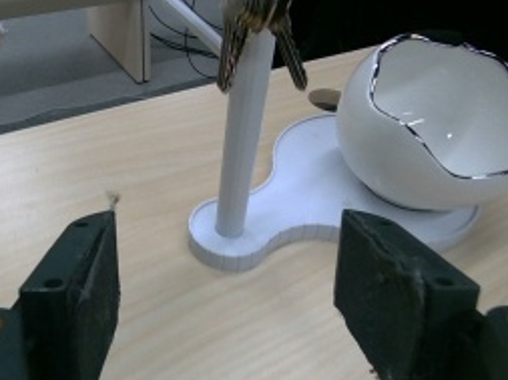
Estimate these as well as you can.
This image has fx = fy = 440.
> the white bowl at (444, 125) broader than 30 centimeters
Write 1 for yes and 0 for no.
0
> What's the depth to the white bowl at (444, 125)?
around 13.6 inches
